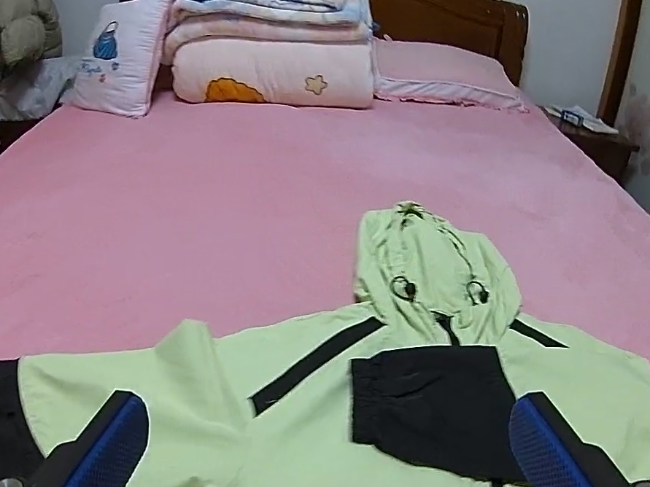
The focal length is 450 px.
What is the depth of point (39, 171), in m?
0.872
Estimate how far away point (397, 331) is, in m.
0.540
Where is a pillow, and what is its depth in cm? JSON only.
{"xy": [117, 71], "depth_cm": 114.8}
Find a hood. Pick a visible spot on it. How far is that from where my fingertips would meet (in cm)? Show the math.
Where the fingertips would meet: at (324, 388), depth ≈ 13.1 cm
Hood: at (421, 268), depth ≈ 63.0 cm
Ahead = object depth - fingertip depth = 63.0 - 13.1 = 49.9 cm
Right of the fingertips ≈ 13.7 cm
Down from the fingertips ≈ -3.9 cm
Total distance = √(ahead² + right² + down²) = √(49.9² + 13.7² + (-3.9)²) = 51.9 cm
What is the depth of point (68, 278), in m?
0.587
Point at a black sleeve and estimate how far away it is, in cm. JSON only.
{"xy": [433, 407], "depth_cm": 45.2}
